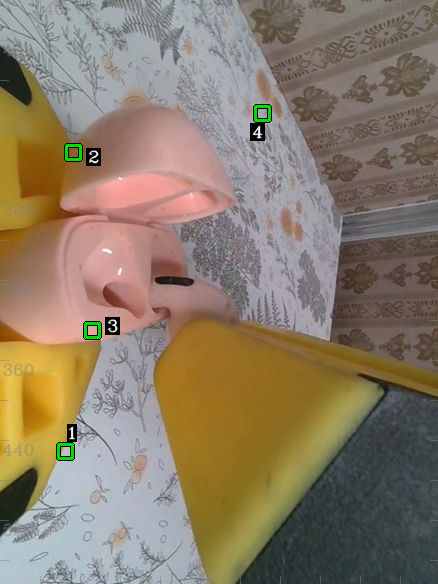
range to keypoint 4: 20.5 inches
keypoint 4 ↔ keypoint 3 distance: 20.5 inches
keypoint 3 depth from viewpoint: 2.5 inches
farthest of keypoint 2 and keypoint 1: Keypoint 1
